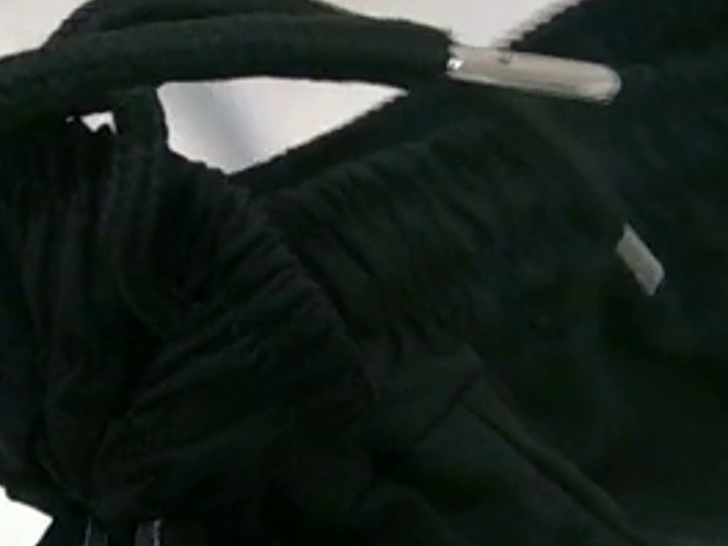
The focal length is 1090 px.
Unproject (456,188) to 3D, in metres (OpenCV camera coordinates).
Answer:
(0.014, -0.013, 0.184)

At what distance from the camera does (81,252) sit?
12.0 centimetres

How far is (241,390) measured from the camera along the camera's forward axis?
0.418 ft

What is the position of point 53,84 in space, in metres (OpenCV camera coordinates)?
(-0.033, -0.020, 0.114)

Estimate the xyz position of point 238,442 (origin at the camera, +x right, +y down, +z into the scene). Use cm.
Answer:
(-1.5, 2.0, 12.8)

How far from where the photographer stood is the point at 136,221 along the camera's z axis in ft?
0.395

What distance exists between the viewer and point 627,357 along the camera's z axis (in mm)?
224

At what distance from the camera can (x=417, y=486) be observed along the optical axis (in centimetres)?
17.9

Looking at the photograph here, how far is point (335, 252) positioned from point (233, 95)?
48.2cm

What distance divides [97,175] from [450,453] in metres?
0.083

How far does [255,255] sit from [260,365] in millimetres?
13

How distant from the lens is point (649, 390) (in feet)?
0.746

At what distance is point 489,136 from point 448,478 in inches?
2.23

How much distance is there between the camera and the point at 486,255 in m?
0.189

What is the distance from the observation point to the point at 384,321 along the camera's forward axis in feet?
0.567

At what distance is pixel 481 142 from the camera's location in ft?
0.615
